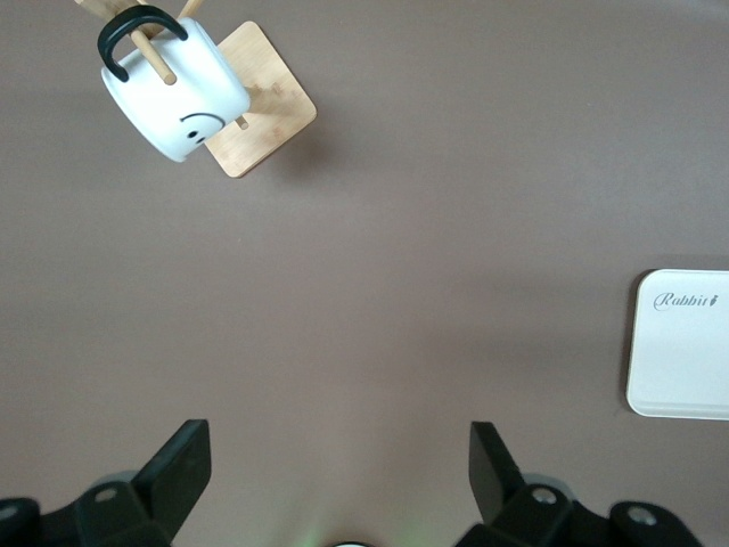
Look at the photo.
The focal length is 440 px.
Determine how far the end effector tips are from the handle seen at x=128, y=19. In inches, please. Digits only. 13.0
